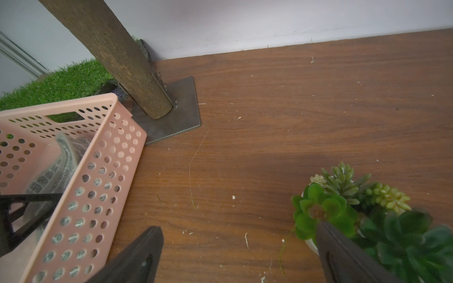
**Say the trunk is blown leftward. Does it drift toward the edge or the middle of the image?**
The edge

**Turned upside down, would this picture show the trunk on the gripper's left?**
No

